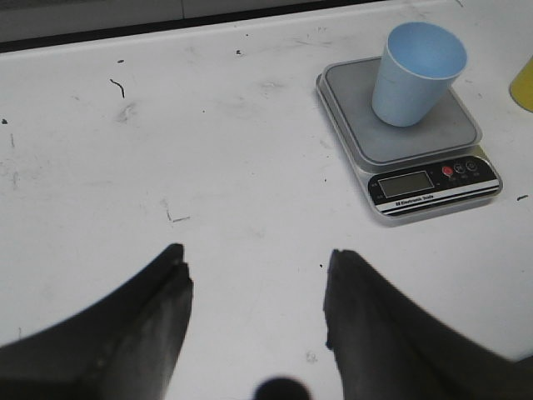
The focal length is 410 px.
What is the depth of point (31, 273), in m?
0.366
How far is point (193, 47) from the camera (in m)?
0.533
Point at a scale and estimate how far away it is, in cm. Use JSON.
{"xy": [425, 170], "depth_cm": 42.8}
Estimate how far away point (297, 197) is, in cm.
42.6
